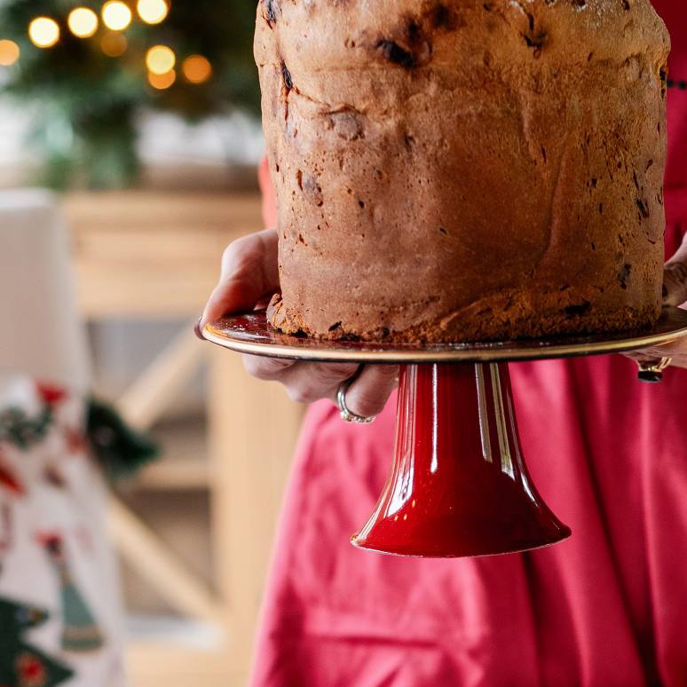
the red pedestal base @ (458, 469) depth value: 1.287m
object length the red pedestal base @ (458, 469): 0.089m
